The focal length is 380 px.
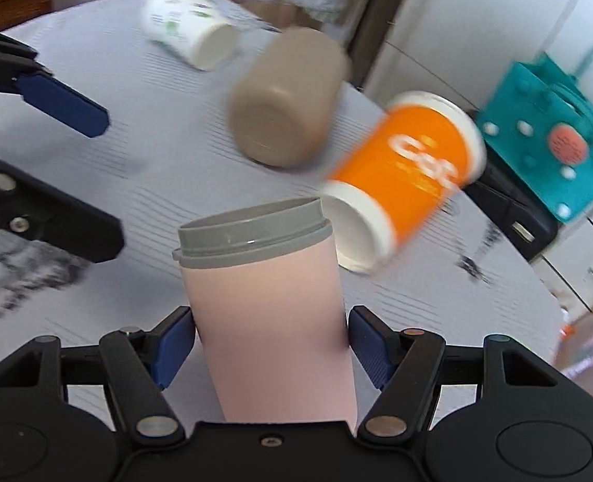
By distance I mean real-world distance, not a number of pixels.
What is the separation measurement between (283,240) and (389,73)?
98.1 centimetres

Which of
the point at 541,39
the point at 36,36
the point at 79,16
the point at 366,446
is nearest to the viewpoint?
the point at 366,446

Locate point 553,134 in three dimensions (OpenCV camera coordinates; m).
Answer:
(0.463, -0.183, 0.564)

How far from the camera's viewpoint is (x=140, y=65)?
311 millimetres

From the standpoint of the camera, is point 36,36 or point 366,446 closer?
point 366,446

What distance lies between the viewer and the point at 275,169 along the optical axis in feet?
0.943

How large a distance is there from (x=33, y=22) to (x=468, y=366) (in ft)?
1.574

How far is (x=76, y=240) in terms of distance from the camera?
0.366 ft

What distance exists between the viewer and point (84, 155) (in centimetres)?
24.3

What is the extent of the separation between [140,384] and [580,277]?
1142 millimetres

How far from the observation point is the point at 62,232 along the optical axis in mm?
107

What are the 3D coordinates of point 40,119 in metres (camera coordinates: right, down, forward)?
(-0.201, -0.096, 0.247)

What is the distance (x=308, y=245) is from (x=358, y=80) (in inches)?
43.00

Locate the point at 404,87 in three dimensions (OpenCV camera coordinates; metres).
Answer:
(0.293, -0.404, 0.949)

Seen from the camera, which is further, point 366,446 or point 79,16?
point 79,16

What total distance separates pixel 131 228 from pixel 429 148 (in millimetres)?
201

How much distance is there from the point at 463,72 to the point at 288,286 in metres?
0.914

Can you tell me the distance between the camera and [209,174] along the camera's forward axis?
10.50 inches

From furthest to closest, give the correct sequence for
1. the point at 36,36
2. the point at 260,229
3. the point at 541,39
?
1. the point at 541,39
2. the point at 36,36
3. the point at 260,229

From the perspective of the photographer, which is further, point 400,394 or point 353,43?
point 353,43

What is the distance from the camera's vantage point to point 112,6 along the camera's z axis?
35.3 centimetres

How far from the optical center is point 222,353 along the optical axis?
0.392 ft

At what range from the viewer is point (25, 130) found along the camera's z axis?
0.237 meters
